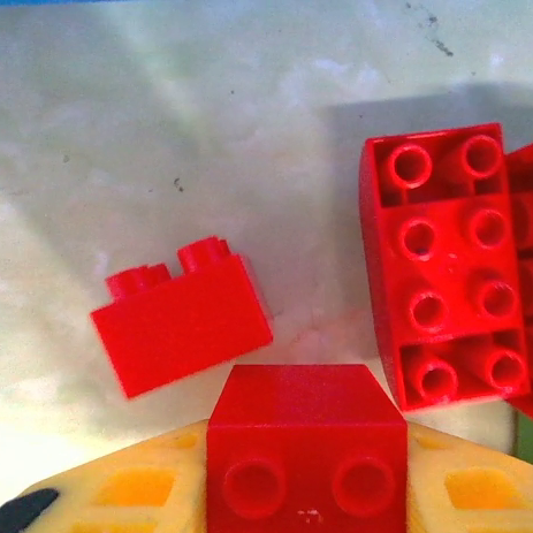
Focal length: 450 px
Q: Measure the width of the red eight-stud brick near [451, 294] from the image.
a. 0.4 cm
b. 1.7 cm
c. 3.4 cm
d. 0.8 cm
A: c. 3.4 cm
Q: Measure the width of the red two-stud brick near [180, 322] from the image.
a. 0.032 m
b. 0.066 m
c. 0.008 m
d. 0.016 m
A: a. 0.032 m
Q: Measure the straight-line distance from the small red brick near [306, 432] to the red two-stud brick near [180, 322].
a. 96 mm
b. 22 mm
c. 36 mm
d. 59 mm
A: c. 36 mm
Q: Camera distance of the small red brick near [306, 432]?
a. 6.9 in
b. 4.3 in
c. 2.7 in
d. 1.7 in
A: c. 2.7 in
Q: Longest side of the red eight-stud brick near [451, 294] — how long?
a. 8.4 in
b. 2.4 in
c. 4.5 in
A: b. 2.4 in
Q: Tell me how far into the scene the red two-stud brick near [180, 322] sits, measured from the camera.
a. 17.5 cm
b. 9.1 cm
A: b. 9.1 cm
